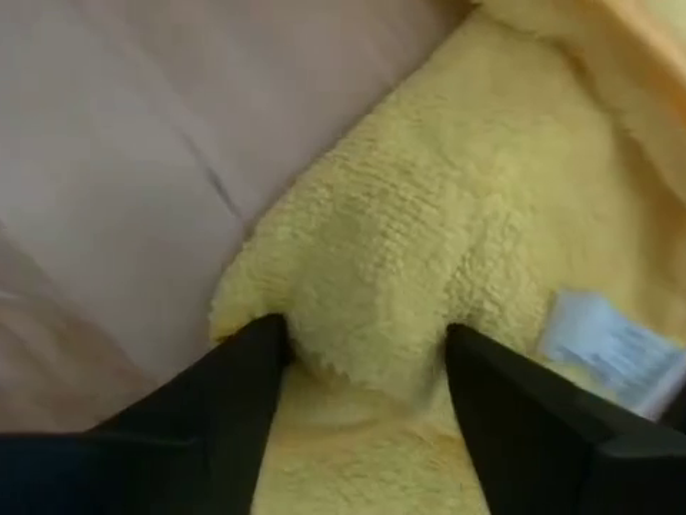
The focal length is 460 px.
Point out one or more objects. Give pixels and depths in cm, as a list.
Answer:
- white tag [603, 336]: 11.7 cm

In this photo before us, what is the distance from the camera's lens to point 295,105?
10.8 cm

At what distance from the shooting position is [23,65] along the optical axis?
0.085 meters

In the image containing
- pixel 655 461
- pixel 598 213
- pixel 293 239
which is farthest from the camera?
pixel 598 213

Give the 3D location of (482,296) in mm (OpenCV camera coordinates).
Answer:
(31, 9, 105)

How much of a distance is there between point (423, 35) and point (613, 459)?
0.105 metres

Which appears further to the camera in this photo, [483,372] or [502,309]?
[502,309]

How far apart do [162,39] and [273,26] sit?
25 millimetres

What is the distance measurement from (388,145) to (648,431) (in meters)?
0.069

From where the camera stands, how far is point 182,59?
3.83 inches

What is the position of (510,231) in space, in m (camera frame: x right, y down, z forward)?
(0.038, -0.006, 0.108)

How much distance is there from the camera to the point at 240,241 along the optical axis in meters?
0.105

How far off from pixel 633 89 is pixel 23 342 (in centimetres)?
14.7

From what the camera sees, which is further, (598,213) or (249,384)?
(598,213)

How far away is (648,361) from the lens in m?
0.124

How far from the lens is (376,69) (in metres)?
0.116

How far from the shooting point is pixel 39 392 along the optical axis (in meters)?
0.089

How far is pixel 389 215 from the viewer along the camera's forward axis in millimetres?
99
